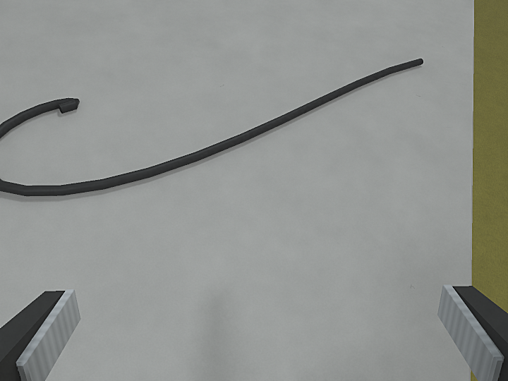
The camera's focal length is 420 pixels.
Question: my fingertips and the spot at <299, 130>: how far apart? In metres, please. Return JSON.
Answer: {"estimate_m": 0.258}

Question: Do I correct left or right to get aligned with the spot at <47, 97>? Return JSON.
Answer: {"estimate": "left"}

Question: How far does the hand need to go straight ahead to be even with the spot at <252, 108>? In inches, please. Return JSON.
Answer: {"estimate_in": 10.8}

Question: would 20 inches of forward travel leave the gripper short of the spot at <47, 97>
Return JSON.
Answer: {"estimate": false}

